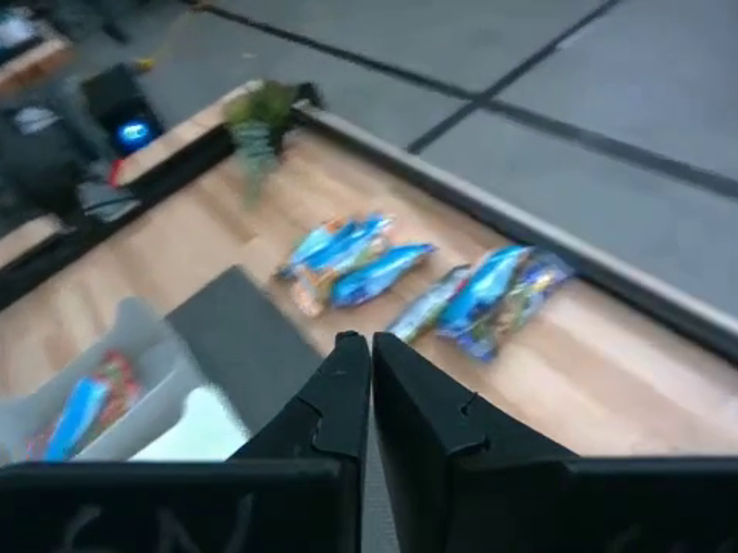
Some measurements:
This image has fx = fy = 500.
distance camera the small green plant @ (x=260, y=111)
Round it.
The distance between the lens and the small green plant @ (x=260, y=111) is 71 cm.
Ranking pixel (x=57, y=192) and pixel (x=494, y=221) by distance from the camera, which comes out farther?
Out of pixel (x=57, y=192) and pixel (x=494, y=221), the one further from the camera is pixel (x=57, y=192).
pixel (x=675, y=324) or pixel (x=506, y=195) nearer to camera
Weighing pixel (x=675, y=324) against pixel (x=506, y=195) for camera distance, the nearer is pixel (x=675, y=324).
